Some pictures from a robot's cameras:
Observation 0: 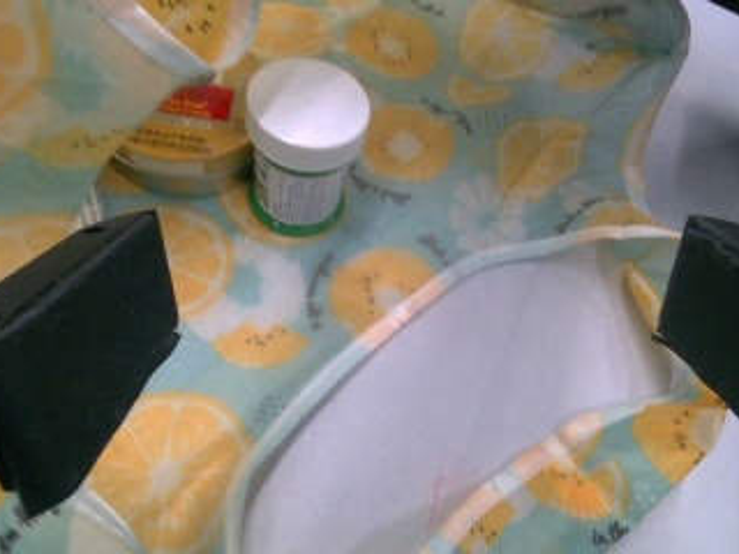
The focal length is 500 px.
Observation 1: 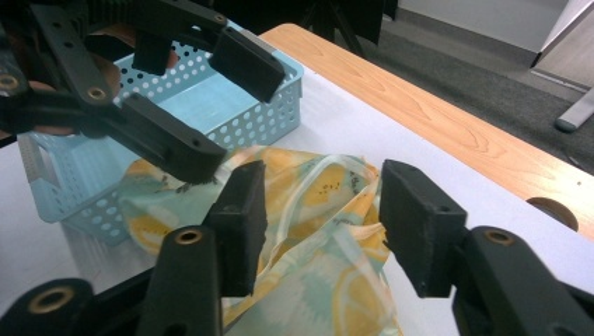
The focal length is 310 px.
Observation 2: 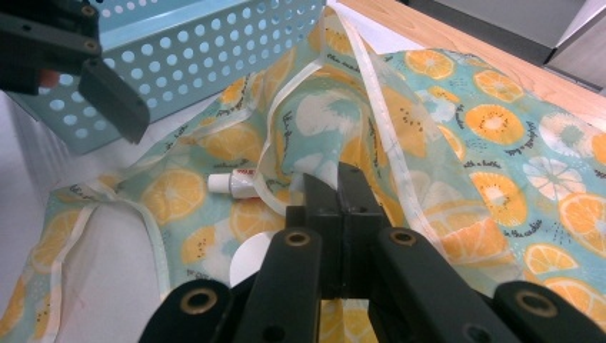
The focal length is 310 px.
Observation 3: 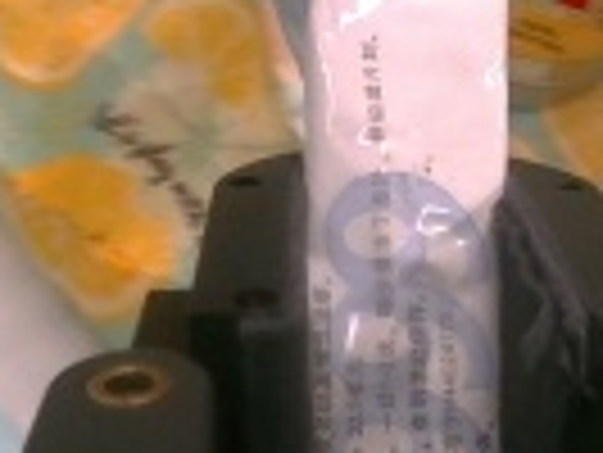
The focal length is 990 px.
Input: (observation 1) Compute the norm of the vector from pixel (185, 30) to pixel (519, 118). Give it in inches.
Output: About 57.8 inches
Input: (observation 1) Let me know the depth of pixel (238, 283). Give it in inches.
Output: About 2.7 inches
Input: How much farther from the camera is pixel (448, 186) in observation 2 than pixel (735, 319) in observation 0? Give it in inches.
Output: 2.0 inches
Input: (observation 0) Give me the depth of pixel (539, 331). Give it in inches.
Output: About 8.0 inches
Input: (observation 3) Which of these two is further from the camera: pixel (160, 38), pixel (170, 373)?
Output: Pixel (160, 38)
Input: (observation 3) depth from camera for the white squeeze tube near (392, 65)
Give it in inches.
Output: About 3.7 inches
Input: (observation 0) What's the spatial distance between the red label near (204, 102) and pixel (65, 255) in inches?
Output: About 5.6 inches
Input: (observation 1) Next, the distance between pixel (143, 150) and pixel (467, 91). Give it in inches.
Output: About 61.5 inches
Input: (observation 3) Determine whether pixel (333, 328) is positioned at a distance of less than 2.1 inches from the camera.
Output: No
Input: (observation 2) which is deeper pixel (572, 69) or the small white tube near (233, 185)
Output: Pixel (572, 69)
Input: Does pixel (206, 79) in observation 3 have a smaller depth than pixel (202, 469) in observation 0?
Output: No
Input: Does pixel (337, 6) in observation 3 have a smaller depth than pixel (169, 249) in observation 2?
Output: Yes
